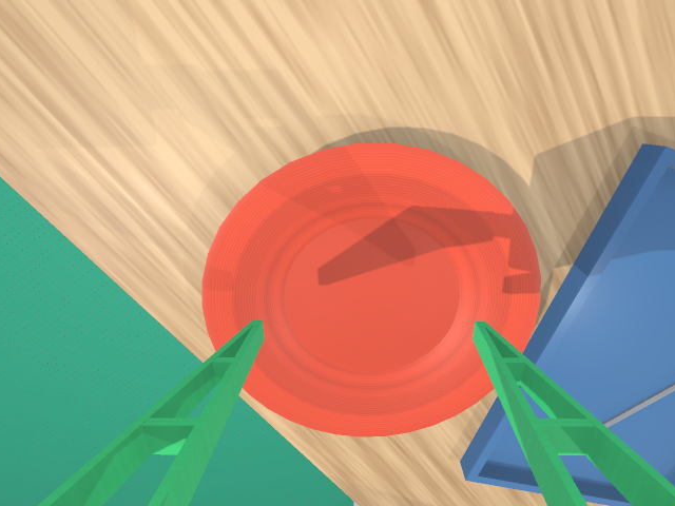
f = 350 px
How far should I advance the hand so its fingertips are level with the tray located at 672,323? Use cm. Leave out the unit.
4.2
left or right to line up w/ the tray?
right
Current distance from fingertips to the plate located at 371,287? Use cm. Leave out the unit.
3.4
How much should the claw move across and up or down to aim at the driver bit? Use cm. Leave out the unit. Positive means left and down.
-17.9, 7.2
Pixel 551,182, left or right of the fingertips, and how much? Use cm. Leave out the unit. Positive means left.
-8.5
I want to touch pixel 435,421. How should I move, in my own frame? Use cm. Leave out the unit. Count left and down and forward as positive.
-3.7, 7.6, 2.4
